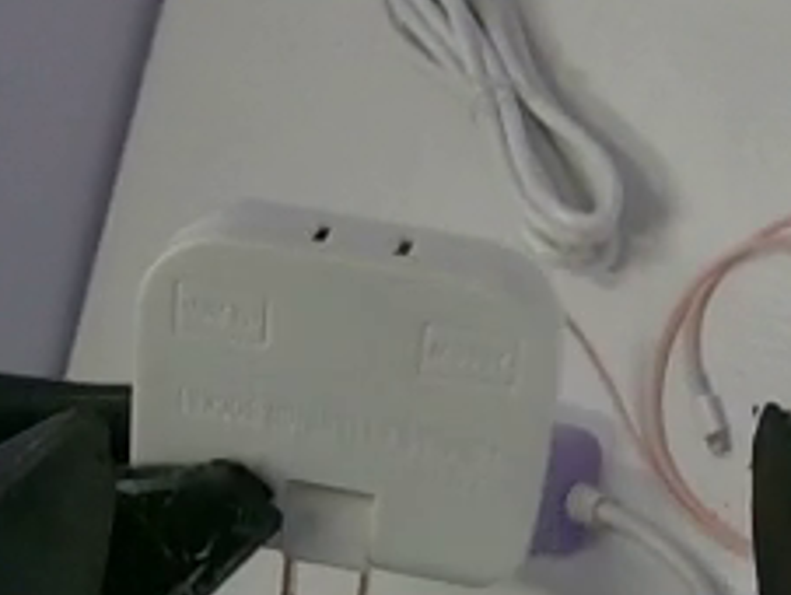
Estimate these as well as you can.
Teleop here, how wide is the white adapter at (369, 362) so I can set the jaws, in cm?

6.4 cm

